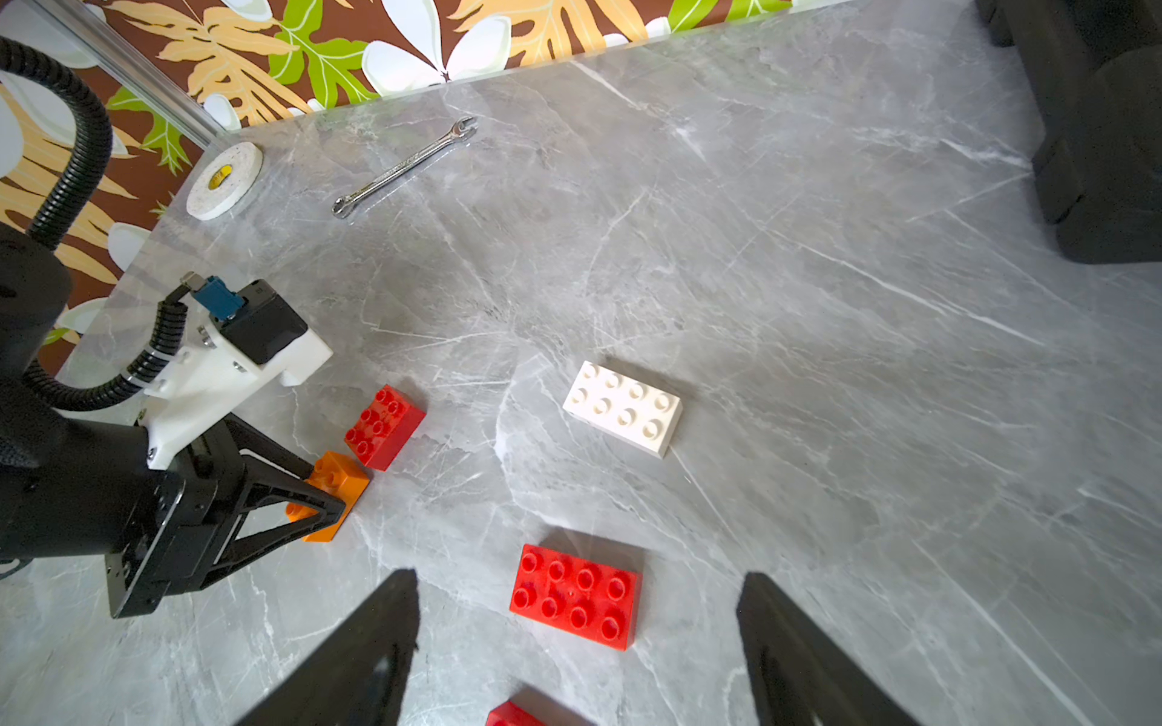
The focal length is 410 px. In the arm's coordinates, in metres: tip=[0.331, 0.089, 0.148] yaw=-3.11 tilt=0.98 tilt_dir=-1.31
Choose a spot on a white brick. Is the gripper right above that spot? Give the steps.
White brick: at (635, 412)
Spot straight below the gripper: (667, 590)
Error right in the image: about -0.007 m
Error up in the image: about 0.085 m
Image right, in the arm's axes = (cos(yaw), sin(yaw)) = (cos(-3.11), sin(-3.11)) = (-1.000, -0.032)
Image up, in the arm's axes = (-sin(yaw), cos(yaw)) = (0.032, -1.000)
Move = error right * image right + error up * image up = -0.007 * (-1.000, -0.032) + 0.085 * (0.032, -1.000) = (0.010, -0.085) m
Target = tip + move = (0.331, 0.089) + (0.010, -0.085) = (0.341, 0.004) m
Distance to move = sqrt(0.010^2 + (-0.085)^2) = 0.086 m
Lined up (within 0.02 m)? 0.086 >= 0.02, so no
